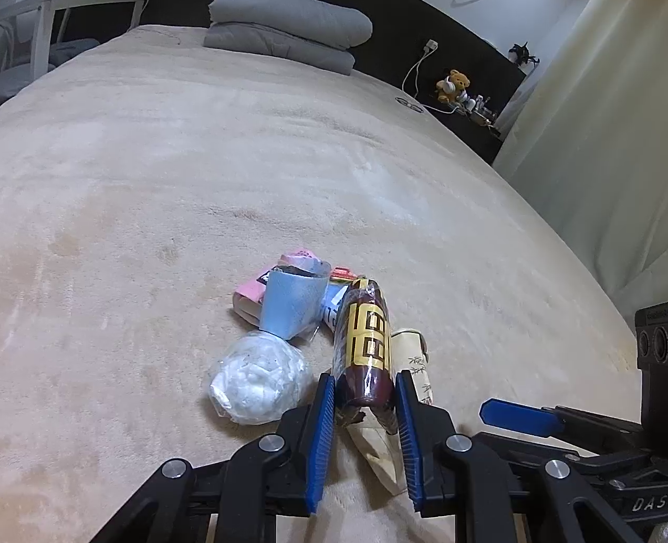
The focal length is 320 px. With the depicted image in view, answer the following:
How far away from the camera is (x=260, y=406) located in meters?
0.147

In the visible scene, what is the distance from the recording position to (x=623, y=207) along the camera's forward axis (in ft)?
3.206

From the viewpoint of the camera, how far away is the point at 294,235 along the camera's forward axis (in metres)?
0.284

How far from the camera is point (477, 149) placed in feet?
5.918

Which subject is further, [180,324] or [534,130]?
[534,130]

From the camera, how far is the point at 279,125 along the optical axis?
0.454 m

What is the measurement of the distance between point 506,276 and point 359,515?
0.393 m

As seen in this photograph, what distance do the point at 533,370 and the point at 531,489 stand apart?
31.0 cm

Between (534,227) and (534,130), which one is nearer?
(534,227)

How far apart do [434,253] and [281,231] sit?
17.8 centimetres

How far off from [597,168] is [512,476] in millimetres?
1696

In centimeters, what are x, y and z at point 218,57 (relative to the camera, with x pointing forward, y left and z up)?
(80.6, 37.5, 67.1)

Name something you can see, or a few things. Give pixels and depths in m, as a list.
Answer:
- bed (156,190): 0.249 m
- maroon wrapper (365,343): 0.114 m

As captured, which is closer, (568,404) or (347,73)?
(568,404)

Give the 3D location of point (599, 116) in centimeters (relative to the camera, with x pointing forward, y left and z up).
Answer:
(109.9, -130.9, 84.9)

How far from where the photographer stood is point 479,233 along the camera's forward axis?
1.609 feet

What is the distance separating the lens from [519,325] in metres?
0.354

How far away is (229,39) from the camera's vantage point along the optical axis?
0.960m
